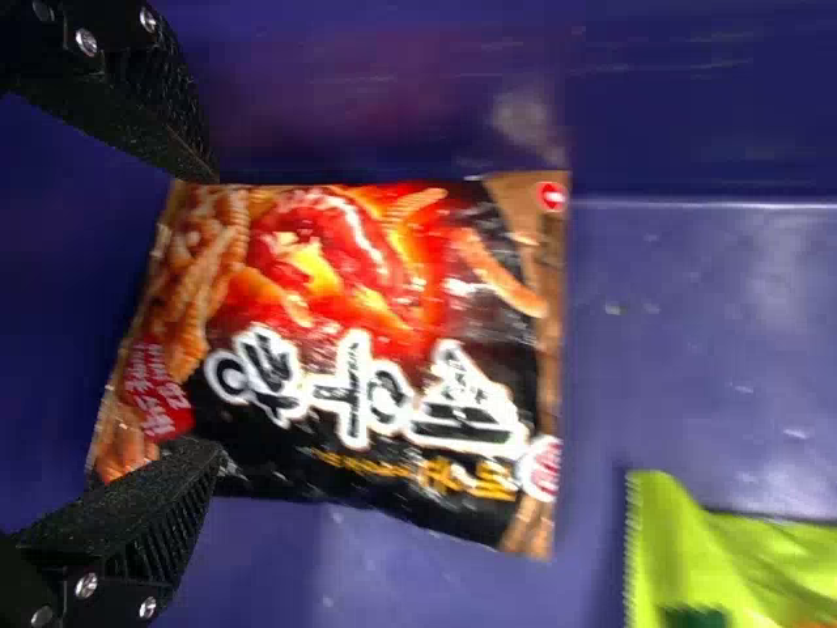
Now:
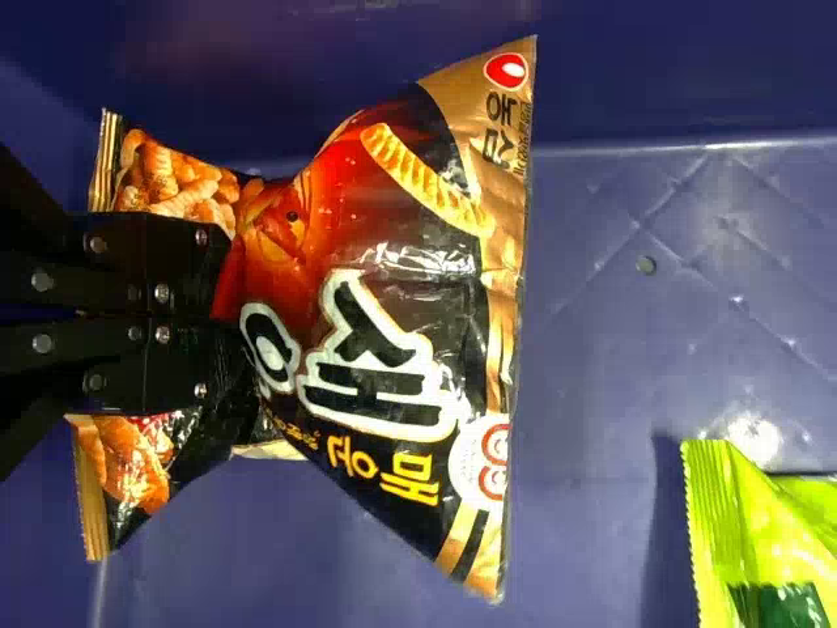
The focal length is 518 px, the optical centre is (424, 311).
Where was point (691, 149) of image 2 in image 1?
[673, 205]
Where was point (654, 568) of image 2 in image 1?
[600, 590]
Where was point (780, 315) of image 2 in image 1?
[743, 365]
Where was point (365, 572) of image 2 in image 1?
[337, 562]
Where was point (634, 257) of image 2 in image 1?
[611, 299]
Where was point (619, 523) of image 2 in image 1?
[571, 545]
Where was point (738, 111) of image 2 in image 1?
[714, 174]
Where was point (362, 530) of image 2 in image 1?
[339, 524]
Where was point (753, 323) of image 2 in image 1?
[717, 370]
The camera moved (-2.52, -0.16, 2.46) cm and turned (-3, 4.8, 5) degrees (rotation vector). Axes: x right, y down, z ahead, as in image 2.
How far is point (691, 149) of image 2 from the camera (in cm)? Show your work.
Match in image 1: (673, 205)
Lens distortion: small
Corrected for the turn = (673, 205) rotated by (3, -4.8, -5) degrees = (613, 162)
Shift in x = 613 − 691 = -78 px
Pixels from centre = 613 − 424 = 189 px
Depth = (focal length × move right − pixels from centre × move ahead) / shift = (518 × (-2.52) − 189 × 2.46) / (-78) = (-1305.36 − 464.94) / (-78) = -1770.3 / (-78) = 22.7 cm
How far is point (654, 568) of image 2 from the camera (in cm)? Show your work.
Match in image 1: (600, 590)
Lens distortion: small
Corrected for the turn = (600, 590) rotated by (3, -4.8, -5) degrees = (570, 536)
Shift in x = 570 − 654 = -84 px
Pixels from centre = 570 − 424 = 146 px
Depth = (focal length × move right − pixels from centre × move ahead) / shift = (518 × (-2.52) − 146 × 2.46) / (-84) = (-1305.36 − 359.16) / (-84) = -1664.52 / (-84) = 19.8 cm
